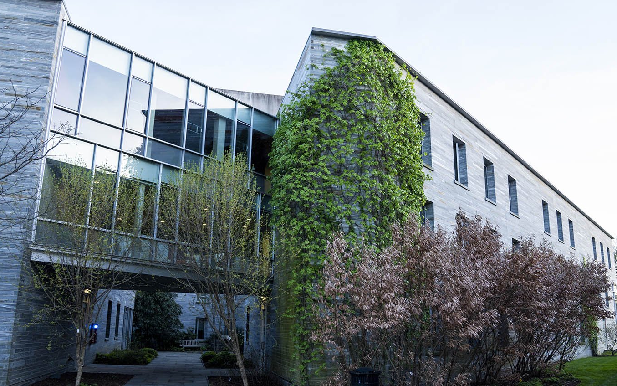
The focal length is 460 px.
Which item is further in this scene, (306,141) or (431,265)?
(306,141)

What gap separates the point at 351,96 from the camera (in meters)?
12.1

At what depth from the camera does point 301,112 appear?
12.3m

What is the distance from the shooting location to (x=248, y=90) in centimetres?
1998

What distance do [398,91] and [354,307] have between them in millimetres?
6363

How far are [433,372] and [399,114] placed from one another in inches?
266

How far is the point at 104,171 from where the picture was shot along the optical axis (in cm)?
1117

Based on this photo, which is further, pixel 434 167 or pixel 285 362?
pixel 434 167

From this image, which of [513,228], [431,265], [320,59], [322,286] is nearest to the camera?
[431,265]

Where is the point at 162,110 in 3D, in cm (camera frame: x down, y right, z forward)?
(-228, -403, 1290)

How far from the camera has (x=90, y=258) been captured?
1006 cm

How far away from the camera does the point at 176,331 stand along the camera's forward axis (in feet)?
96.5

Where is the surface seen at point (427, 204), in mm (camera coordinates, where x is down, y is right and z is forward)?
(358, 3603, 13986)

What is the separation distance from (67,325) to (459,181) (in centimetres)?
1330

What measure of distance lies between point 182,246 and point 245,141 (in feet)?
14.7

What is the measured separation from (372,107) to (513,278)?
216 inches

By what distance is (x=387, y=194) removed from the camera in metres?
11.6

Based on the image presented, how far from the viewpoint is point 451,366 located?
953cm

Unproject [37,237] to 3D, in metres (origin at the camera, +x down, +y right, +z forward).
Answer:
(0.99, -5.99, 10.22)

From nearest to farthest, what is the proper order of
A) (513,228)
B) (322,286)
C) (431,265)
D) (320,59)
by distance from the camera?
1. (431,265)
2. (322,286)
3. (320,59)
4. (513,228)

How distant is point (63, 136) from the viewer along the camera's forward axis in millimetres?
9042

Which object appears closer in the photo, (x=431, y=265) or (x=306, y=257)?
(x=431, y=265)

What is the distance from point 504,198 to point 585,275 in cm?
519
